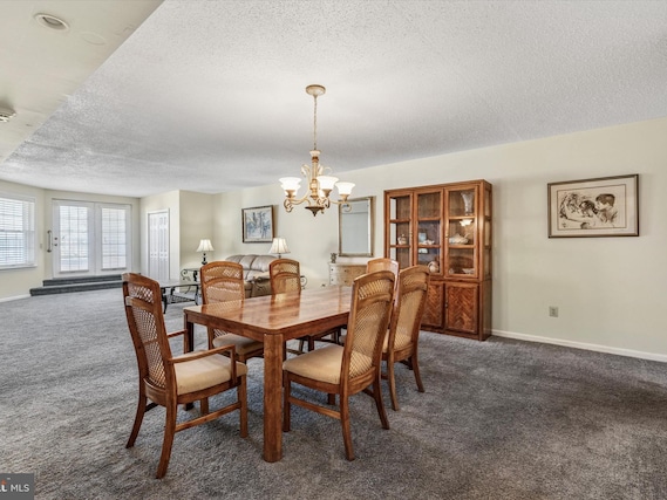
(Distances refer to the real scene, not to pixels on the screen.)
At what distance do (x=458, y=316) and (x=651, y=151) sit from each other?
2.53m

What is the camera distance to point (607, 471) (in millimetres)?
1859

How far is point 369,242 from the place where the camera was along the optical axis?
18.6ft

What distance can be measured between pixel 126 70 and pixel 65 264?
771 centimetres

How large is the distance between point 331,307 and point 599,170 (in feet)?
11.0

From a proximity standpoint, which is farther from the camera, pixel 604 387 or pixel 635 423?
pixel 604 387

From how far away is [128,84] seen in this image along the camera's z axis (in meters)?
2.75

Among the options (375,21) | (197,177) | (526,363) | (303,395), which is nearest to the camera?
(375,21)

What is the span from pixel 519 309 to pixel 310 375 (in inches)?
130

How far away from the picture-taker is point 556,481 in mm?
1770

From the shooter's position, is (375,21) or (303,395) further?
(303,395)

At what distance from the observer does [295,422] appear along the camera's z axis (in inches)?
91.7

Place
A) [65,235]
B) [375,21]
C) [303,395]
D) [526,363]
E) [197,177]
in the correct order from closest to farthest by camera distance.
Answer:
[375,21], [303,395], [526,363], [197,177], [65,235]

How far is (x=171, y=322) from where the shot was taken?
500 cm

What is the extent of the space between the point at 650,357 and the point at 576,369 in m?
0.96

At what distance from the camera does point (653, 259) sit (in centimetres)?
360

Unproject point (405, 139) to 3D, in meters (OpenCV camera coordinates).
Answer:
(0.83, -1.29, 4.23)

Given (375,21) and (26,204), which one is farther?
(26,204)

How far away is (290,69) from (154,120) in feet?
5.81

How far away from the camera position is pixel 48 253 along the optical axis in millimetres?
8088

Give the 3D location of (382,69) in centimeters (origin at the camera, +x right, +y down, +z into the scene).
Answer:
(34, -127, 255)

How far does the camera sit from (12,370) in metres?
3.22

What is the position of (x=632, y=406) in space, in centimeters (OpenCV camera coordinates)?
(210, 110, 256)
